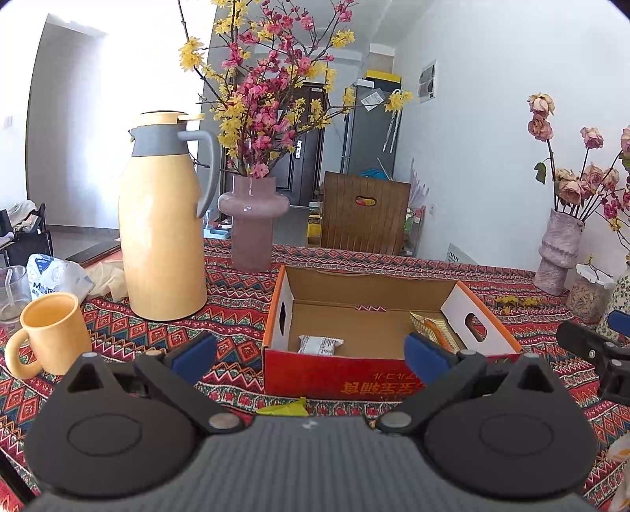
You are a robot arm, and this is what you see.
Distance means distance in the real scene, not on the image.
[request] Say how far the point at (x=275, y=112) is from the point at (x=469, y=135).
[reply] 1.49 m
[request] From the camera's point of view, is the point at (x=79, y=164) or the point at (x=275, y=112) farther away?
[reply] the point at (x=79, y=164)
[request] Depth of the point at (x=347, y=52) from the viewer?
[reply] 3.56 m
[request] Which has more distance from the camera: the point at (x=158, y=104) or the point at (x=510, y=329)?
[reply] the point at (x=158, y=104)
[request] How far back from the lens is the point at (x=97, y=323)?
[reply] 0.37 m
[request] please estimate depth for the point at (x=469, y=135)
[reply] 1.43 m
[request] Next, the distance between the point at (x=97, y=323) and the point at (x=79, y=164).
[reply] 3.42 m
